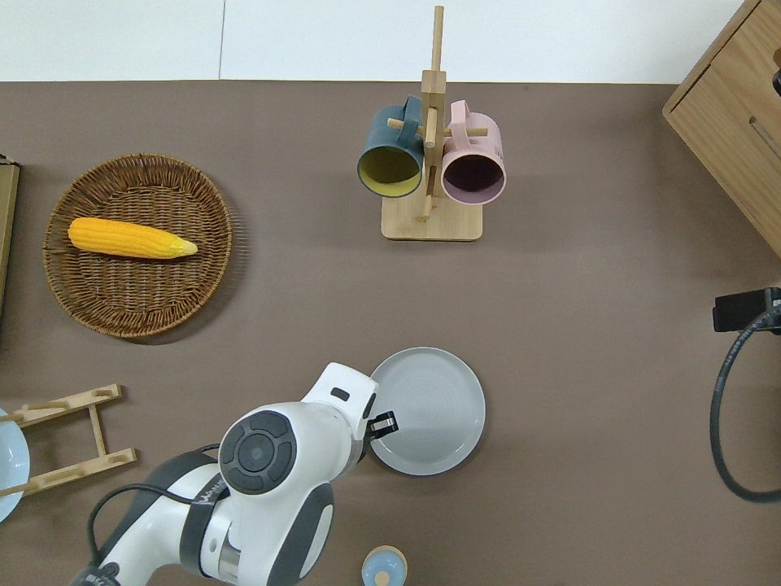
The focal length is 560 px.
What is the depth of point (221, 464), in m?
0.48
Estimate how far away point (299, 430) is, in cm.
49.8
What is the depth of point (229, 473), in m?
0.48
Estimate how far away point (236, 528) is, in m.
0.49
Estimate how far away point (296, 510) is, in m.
0.51
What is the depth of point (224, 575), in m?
0.50
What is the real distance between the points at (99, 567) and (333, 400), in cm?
25.1
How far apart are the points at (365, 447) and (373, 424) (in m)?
0.05
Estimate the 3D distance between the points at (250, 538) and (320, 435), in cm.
10.2
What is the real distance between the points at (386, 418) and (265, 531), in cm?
26.7
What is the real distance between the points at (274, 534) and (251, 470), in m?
0.07
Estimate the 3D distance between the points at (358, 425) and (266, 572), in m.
0.17
